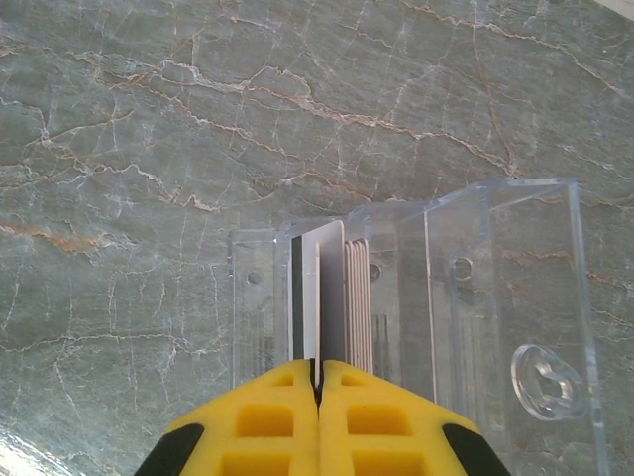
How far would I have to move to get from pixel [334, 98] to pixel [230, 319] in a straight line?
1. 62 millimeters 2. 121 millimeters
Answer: 2. 121 millimeters
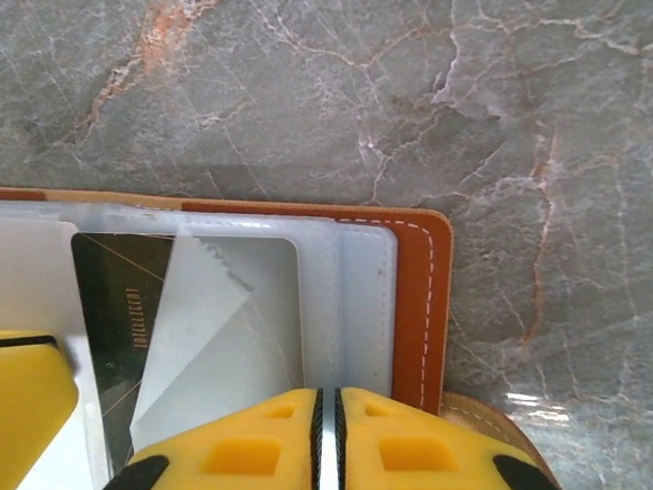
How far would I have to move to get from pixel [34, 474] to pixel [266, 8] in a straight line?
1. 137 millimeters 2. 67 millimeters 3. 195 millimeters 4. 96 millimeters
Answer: 1. 137 millimeters
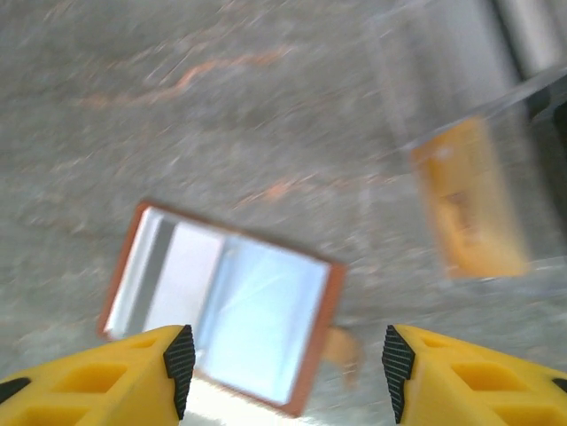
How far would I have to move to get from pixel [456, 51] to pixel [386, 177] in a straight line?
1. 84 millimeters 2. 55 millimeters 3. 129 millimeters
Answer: 1. 84 millimeters
